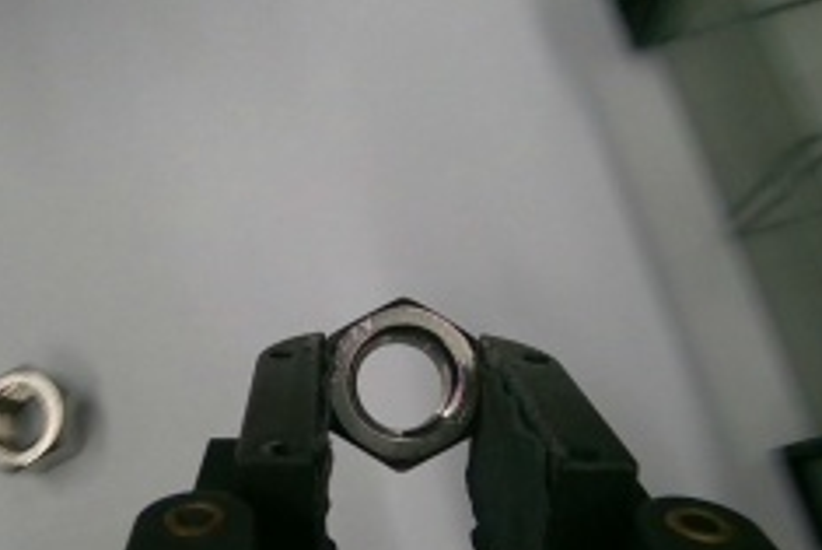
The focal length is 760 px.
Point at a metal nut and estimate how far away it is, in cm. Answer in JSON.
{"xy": [19, 418], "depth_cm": 17.3}
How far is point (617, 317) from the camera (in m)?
0.162
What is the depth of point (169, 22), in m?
0.193
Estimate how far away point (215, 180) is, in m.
0.182
